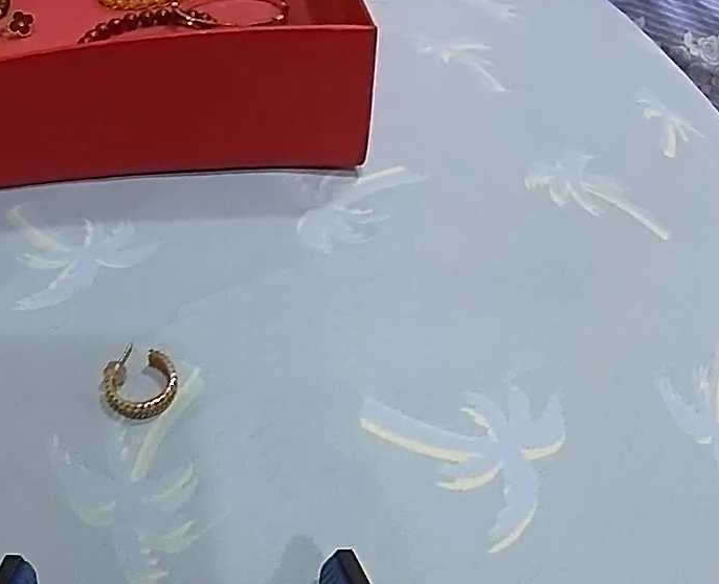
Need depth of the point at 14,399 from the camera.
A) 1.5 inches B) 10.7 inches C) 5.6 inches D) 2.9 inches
C
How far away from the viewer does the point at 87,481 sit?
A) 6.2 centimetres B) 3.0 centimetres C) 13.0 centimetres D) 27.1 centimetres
C
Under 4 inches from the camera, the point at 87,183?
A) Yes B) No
B
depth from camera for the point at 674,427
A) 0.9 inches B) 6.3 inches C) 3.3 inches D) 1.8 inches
B
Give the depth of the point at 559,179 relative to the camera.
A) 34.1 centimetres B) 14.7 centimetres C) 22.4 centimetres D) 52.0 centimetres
C
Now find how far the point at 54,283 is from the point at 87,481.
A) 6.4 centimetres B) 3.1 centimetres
A
